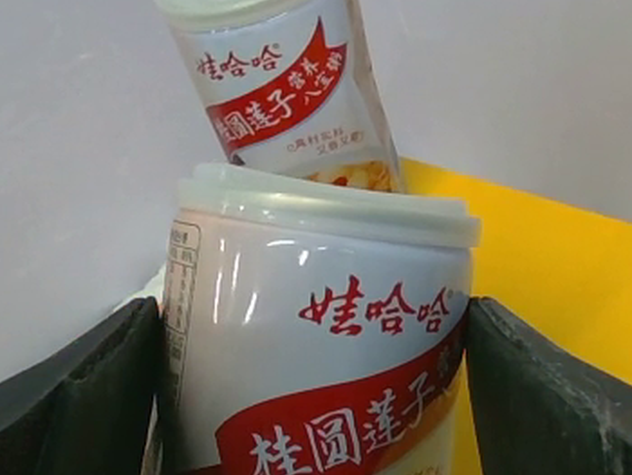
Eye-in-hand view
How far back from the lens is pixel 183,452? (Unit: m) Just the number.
0.13
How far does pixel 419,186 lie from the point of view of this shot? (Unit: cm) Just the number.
31
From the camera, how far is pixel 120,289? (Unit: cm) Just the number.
85
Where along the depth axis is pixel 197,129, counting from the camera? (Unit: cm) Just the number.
83
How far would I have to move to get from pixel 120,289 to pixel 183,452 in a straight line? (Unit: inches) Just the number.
30
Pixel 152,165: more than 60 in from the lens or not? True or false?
False.
